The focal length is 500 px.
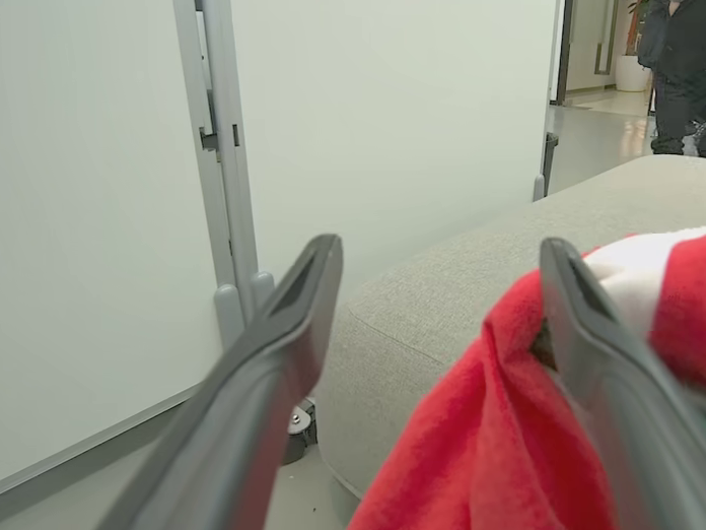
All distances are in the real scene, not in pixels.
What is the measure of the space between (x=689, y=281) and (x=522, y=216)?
694mm

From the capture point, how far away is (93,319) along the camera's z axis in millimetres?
754

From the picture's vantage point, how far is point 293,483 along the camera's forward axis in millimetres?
781

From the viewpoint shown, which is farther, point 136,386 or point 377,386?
point 136,386

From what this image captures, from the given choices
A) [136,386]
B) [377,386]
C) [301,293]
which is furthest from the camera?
[136,386]

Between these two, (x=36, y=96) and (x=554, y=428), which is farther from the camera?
(x=36, y=96)

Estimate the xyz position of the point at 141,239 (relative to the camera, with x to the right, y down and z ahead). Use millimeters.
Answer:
(-300, -39, 761)

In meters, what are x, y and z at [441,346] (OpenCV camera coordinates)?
(0.091, 0.083, 0.509)

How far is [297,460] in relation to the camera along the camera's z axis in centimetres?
81.7

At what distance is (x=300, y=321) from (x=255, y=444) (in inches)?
0.77

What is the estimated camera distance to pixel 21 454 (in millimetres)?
744

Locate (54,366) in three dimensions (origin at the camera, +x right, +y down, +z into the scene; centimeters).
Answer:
(-40.0, 13.4, 73.7)

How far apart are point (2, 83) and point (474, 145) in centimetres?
93.1

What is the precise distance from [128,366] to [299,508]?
1.080 ft

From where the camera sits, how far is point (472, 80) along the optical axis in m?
1.128

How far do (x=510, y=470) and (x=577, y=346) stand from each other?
3.5 centimetres

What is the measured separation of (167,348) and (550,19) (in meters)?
1.216

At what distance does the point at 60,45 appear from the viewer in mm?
623

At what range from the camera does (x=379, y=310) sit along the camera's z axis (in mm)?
582

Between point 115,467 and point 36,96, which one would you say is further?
point 115,467

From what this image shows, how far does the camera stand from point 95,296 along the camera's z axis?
746 mm

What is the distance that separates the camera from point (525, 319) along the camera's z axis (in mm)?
103

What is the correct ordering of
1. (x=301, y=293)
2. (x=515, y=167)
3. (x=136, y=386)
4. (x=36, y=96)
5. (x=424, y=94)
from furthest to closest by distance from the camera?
(x=515, y=167), (x=424, y=94), (x=136, y=386), (x=36, y=96), (x=301, y=293)
